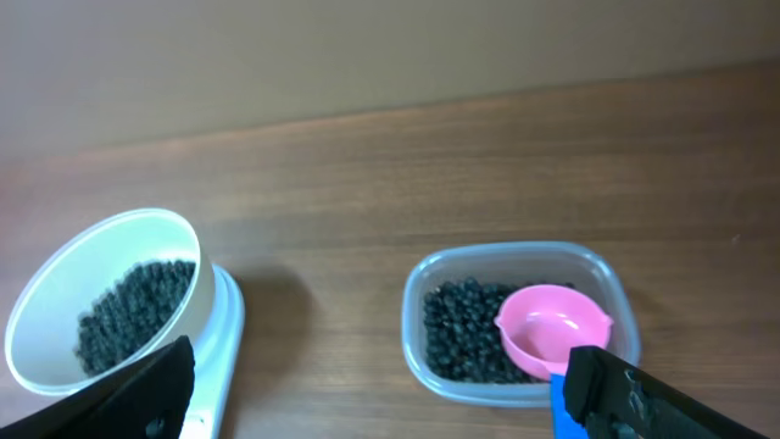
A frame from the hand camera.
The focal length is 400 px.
**Would a 300mm advance of the gripper push its fingertips past the spot where they're even with the pink scoop at (551, 321)?
(A) No (B) Yes**
(B) Yes

**Across the image, toward the pink scoop at (551, 321), which way does the scale at (215, 346) need to go? Left or right?
(A) left (B) right**
(B) right

**Horizontal direction for moving the pink scoop at (551, 321) to the white bowl at (148, 235)? (left/right)
(A) left (B) right**
(A) left

